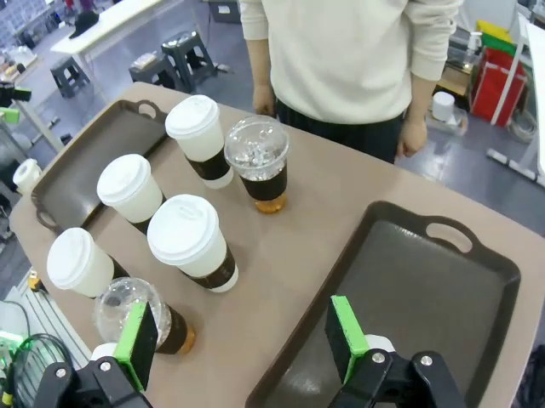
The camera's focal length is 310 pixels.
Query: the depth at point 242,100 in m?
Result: 2.101m
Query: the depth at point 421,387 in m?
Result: 0.074m
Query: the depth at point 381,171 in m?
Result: 0.541m
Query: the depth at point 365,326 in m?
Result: 0.401m
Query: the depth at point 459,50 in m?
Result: 1.573m
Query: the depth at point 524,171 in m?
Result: 1.441m
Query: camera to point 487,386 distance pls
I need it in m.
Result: 0.291m
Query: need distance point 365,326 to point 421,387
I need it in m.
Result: 0.355m
